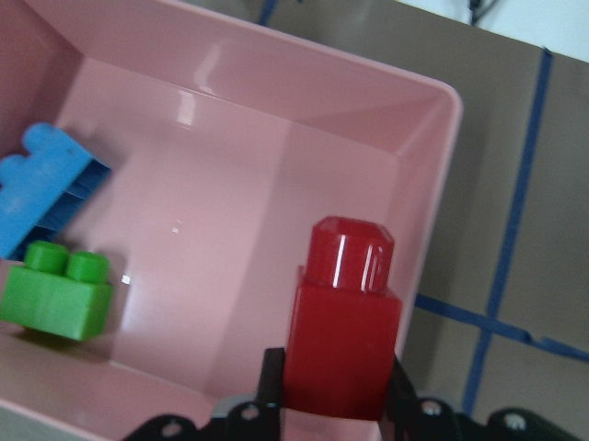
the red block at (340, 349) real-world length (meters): 0.060
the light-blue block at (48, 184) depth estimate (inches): 11.9
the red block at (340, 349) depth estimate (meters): 0.128
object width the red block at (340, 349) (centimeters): 3.1
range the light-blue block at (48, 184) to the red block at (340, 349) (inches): 10.5
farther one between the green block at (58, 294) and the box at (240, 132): box
